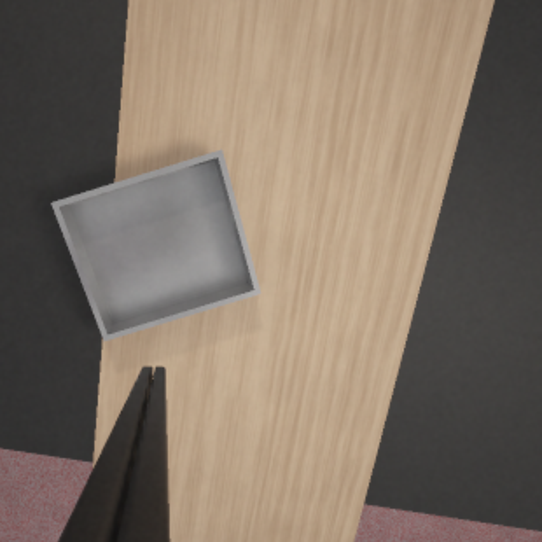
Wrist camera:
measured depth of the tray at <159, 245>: 36.1 centimeters
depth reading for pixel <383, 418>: 44.9 centimeters
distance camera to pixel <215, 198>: 36.6 centimeters
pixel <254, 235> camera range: 38.3 centimeters
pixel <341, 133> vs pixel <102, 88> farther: pixel <341, 133>
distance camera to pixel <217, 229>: 37.1 centimeters
